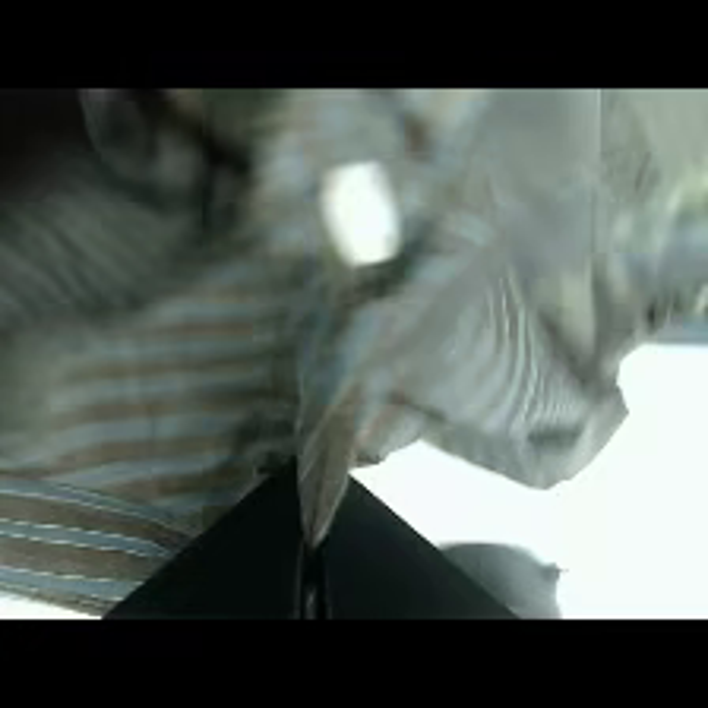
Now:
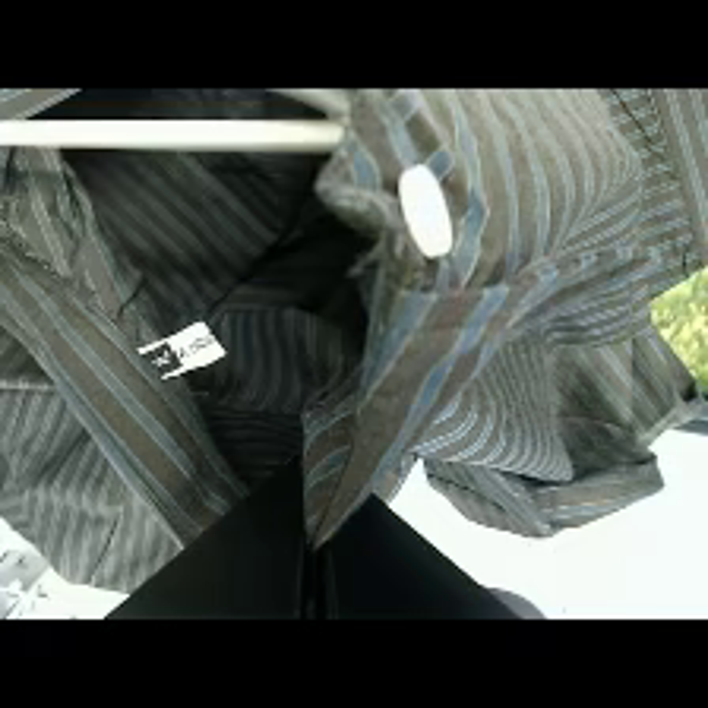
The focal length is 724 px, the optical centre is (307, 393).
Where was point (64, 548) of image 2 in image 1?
[21, 571]
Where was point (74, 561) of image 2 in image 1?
[34, 582]
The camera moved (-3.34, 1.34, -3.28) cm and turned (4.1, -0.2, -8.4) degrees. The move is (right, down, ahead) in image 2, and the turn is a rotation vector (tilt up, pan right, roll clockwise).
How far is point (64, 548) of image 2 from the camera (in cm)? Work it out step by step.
Same point in image 1: (21, 571)
Lens distortion: small
Corrected for the turn = (21, 571) rotated by (-4.1, 0.2, 8.4) degrees = (-8, 582)
Parallax in x = -8 - 64 = -72 px
Pixels from centre = -8 - 307 = -315 px
Depth = (focal length * move right - pixels from centre * move ahead) / parallax = (724 * (-3.34) - (-315) * (-3.28)) / (-72) = (-2418.16 - 1033.2) / (-72) = -3451.36 / (-72) = 47.9 cm
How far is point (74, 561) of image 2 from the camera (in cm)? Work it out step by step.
Same point in image 1: (34, 582)
Lens distortion: small
Corrected for the turn = (34, 582) rotated by (-4.1, 0.2, 8.4) degrees = (3, 595)
Parallax in x = 3 - 74 = -71 px
Pixels from centre = 3 - 307 = -304 px
Depth = (focal length * move right - pixels from centre * move ahead) / parallax = (724 * (-3.34) - (-304) * (-3.28)) / (-71) = (-2418.16 - 997.12) / (-71) = -3415.28 / (-71) = 48.1 cm
